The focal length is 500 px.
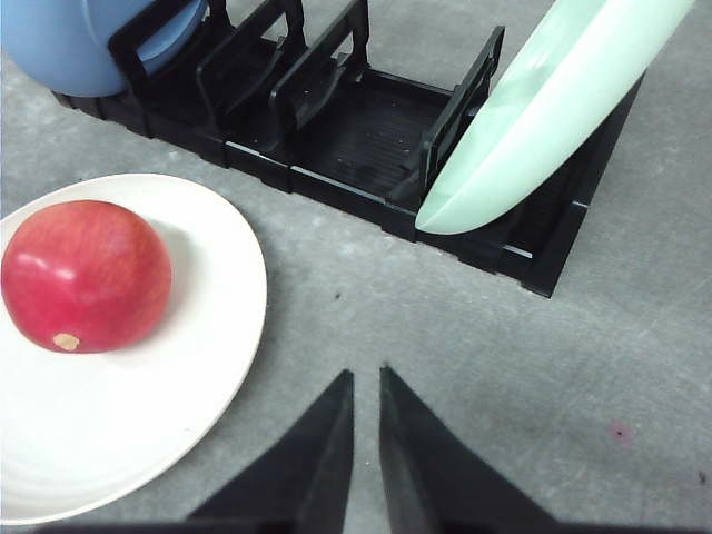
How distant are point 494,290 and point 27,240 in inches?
9.16

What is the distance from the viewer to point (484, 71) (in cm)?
30.0

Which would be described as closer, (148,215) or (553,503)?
(553,503)

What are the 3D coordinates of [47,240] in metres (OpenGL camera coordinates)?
(-0.141, 0.011, -0.224)

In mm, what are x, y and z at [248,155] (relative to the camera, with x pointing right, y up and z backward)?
(-77, 73, -331)

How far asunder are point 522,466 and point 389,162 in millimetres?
201

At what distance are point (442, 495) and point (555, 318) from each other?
0.22m

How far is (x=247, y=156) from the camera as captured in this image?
332 millimetres

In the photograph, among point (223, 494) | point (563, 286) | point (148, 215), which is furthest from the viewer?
point (148, 215)

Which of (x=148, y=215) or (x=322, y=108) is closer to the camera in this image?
(x=148, y=215)

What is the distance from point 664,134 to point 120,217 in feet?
1.10

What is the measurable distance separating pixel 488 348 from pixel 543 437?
50 millimetres

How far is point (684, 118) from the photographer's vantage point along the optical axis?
339 millimetres

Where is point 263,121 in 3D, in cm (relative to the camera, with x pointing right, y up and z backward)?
(-7.3, 10.3, -35.9)

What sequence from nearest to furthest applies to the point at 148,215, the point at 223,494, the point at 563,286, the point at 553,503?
the point at 223,494 < the point at 553,503 < the point at 563,286 < the point at 148,215

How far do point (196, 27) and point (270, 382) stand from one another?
0.931 ft

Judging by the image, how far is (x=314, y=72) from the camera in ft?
0.99

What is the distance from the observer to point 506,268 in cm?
28.3

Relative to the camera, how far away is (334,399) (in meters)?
0.11

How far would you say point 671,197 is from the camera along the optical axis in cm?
30.7

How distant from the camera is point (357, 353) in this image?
0.895ft

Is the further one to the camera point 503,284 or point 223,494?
point 503,284

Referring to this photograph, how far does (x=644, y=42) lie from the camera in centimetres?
15.4
